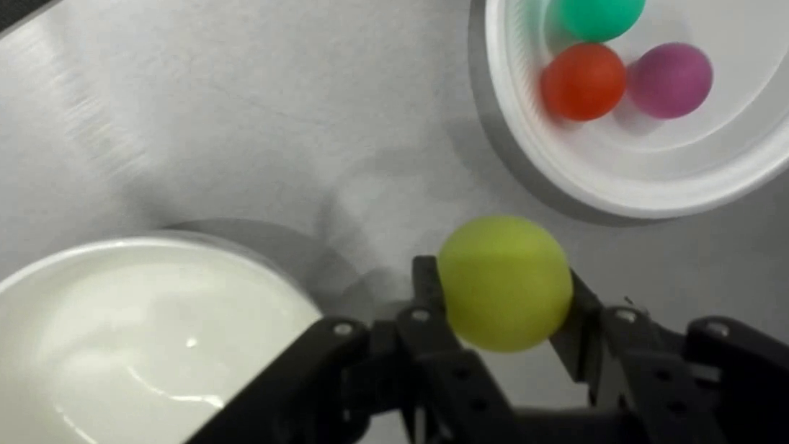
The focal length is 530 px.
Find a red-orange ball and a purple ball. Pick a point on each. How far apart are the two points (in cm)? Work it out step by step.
Red-orange ball: pixel (585, 81), depth ≈ 25.4 cm
Purple ball: pixel (671, 80), depth ≈ 26.3 cm
Gap across the image ≈ 4.6 cm
Depth gap = 26.3 − 25.4 = 0.9 cm
Total distance = √(gap across the image² + depth gap²) = √(4.6² + 0.9²) = 4.7 cm
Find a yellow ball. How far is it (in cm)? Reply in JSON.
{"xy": [506, 283], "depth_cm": 14.6}
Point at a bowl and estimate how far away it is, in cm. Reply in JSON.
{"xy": [121, 367], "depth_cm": 29.0}
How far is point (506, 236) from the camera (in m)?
0.156
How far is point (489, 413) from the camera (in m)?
0.087
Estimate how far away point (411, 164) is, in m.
0.300
